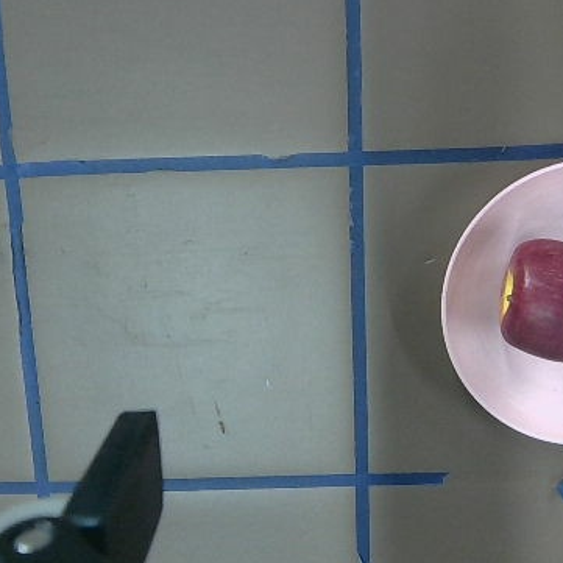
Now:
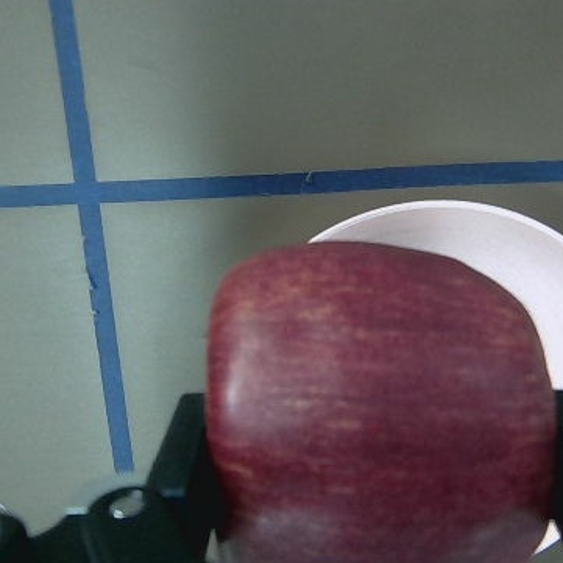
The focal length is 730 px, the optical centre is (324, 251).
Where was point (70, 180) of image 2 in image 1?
[346, 150]
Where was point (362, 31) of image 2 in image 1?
[543, 54]
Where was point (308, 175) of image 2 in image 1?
[503, 148]
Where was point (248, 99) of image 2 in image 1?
[467, 97]
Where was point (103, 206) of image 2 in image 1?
[365, 168]
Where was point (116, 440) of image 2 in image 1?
[356, 338]
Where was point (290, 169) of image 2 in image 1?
[492, 144]
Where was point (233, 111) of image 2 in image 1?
[456, 105]
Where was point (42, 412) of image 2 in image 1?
[308, 315]
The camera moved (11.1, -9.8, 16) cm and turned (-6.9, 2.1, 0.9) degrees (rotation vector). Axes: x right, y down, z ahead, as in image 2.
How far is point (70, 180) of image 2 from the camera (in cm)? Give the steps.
Same point in image 1: (346, 150)
Lens distortion: small
Without the rotation = (346, 150) rotated by (6.9, -2.1, -0.9) degrees = (317, 58)
Disparity in x = 317 − 70 = 247 px
Pixels from centre = 317 − 324 = -7 px
Depth = (focal length × move right − pixels from centre × move ahead) / disparity = (730 × 11.1 − (-7) × 16) / 247 = (8103 − (-112)) / 247 = 8215 / 247 = 33.3 cm
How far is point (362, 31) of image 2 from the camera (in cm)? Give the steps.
Same point in image 1: (543, 54)
Lens distortion: small
Without the rotation = (543, 54) rotated by (6.9, -2.1, -0.9) degrees = (519, -45)
Disparity in x = 519 − 362 = 157 px
Pixels from centre = 519 − 324 = 195 px
Depth = (focal length × move right − pixels from centre × move ahead) / disparity = (730 × 11.1 − 195 × 16) / 157 = (8103 − 3120) / 157 = 4983 / 157 = 31.7 cm
